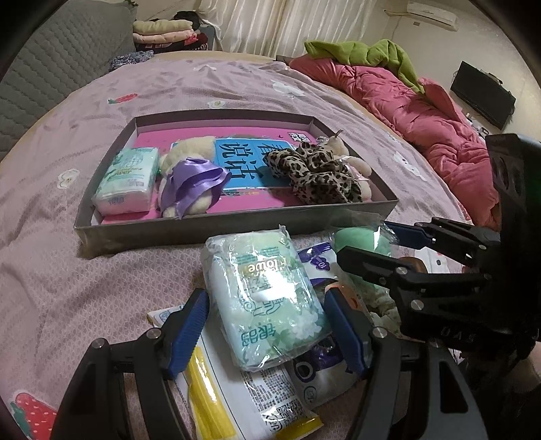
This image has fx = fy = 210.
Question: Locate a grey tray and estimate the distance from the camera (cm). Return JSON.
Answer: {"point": [237, 227], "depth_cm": 14.5}

